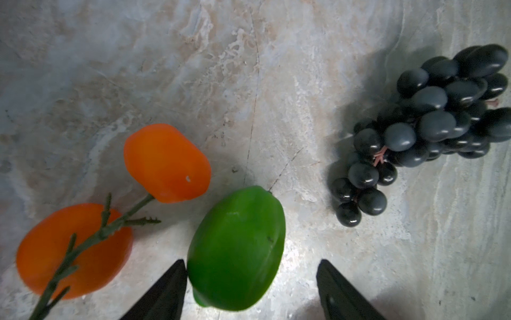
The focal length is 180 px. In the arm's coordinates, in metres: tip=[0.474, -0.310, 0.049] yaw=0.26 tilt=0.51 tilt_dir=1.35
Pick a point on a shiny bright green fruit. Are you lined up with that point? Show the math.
Shiny bright green fruit: at (237, 247)
Where the gripper would land: (250, 268)
Offset right in the image: about -0.009 m
Offset up in the image: about 0.015 m
Image right, in the arm's axes = (cos(yaw), sin(yaw)) = (cos(0.26), sin(0.26)) = (0.966, 0.257)
Image up, in the arm's axes = (-sin(yaw), cos(yaw)) = (-0.257, 0.966)
Move = offset right * image right + offset up * image up = -0.009 * (0.966, 0.257) + 0.015 * (-0.257, 0.966) = (-0.013, 0.012) m
Goal = tip + move = (0.474, -0.310) + (-0.013, 0.012) = (0.461, -0.298) m
Length of the move = sqrt((-0.013)^2 + 0.012^2) = 0.018 m
Lined up (within 0.02 m)? 0.018 < 0.02, so yes
